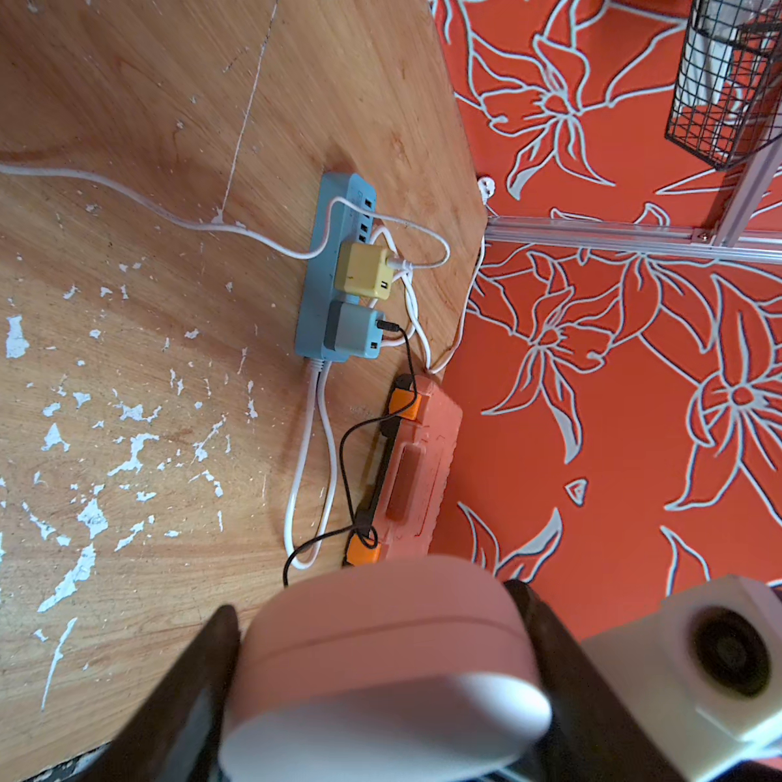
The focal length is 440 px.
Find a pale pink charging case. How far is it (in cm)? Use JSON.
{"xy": [388, 669], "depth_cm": 6.5}
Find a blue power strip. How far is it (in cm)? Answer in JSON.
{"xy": [344, 186], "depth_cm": 38.6}
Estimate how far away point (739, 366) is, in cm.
69.2
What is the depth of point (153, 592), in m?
0.318
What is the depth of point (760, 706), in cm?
13.1
